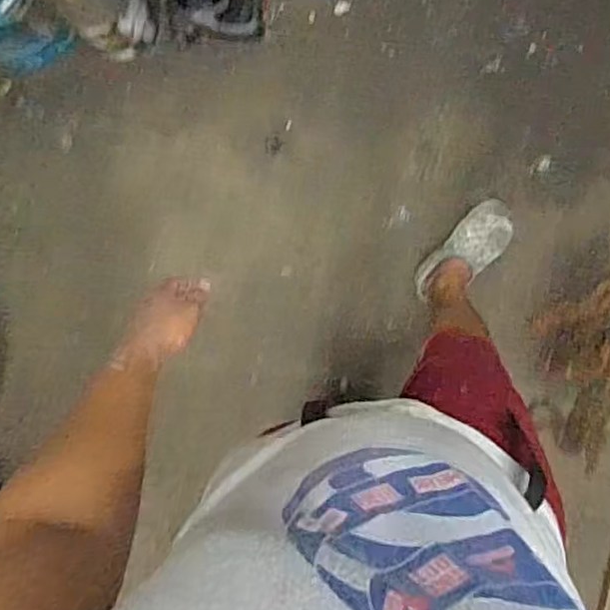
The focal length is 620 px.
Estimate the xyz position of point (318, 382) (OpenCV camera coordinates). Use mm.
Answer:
(45, 162, 1500)

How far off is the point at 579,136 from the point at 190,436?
114.3 centimetres

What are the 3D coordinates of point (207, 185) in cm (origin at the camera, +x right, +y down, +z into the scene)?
(-22.5, -30.0, 149.8)

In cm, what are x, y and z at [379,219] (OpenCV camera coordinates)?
(19.0, -22.0, 149.1)

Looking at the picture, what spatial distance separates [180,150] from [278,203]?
0.894 ft

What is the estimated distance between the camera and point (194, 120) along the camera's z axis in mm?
1512

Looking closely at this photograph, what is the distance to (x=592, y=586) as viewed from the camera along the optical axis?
55.51 inches

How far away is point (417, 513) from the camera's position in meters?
0.40

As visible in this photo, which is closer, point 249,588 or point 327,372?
point 249,588

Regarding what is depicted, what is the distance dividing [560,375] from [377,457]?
1126 millimetres

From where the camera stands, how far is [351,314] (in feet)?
4.91

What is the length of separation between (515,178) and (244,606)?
1358 millimetres

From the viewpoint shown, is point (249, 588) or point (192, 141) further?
point (192, 141)

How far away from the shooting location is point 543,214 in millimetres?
1433

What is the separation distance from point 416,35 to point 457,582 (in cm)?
139.8

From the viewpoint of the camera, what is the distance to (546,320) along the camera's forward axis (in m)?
1.45

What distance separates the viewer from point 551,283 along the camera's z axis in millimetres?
1447

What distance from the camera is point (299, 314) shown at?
4.958ft

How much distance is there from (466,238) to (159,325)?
868 millimetres

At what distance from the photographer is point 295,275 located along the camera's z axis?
4.954 ft
